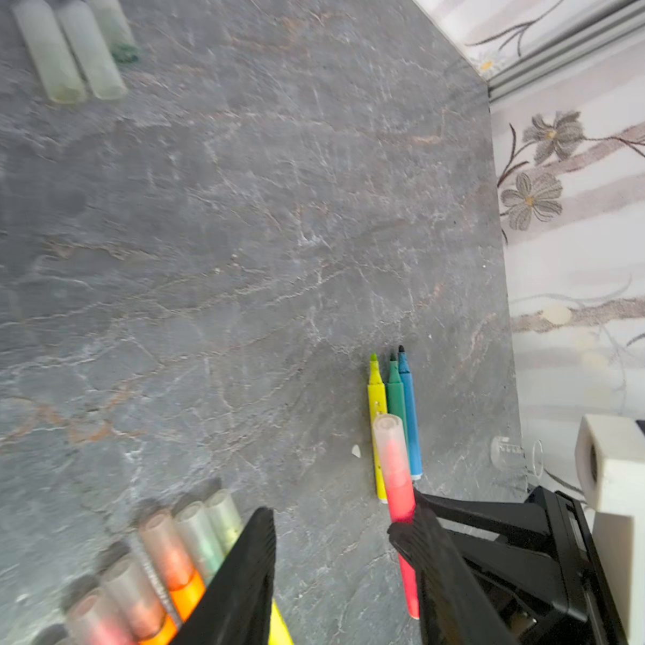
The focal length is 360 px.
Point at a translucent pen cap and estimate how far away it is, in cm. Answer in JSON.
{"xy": [160, 536], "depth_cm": 18.0}
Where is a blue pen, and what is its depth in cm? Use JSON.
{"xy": [404, 366], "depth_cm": 35.3}
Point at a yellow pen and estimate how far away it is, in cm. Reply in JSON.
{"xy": [375, 388], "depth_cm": 31.7}
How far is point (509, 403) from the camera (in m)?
0.583
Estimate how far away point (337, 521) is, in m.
0.285
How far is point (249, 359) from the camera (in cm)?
23.9
